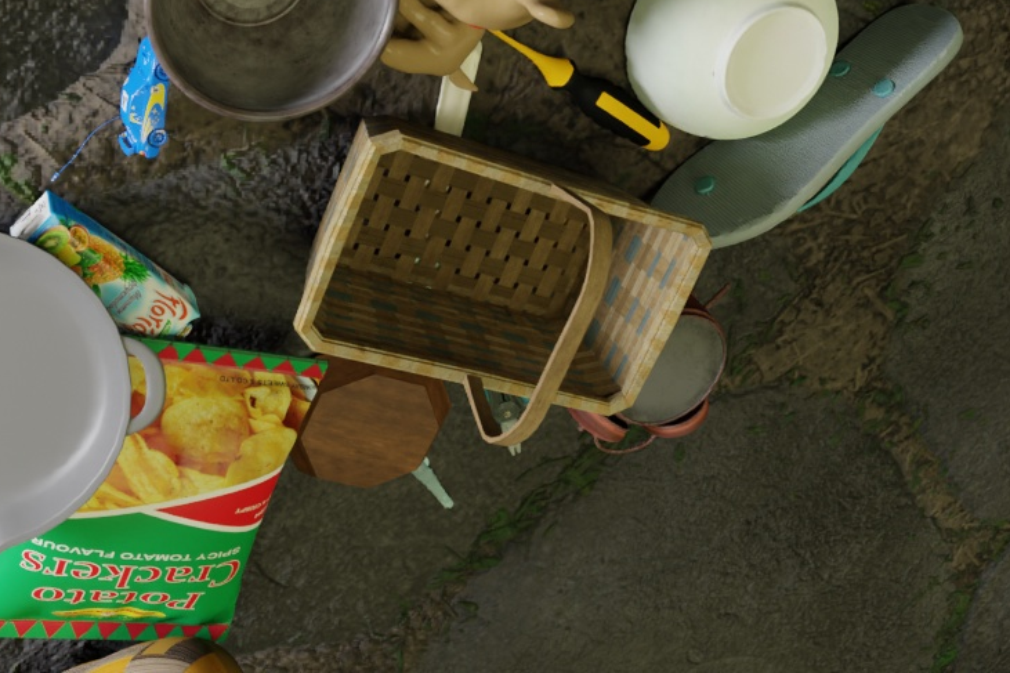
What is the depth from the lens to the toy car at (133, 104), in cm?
74.7
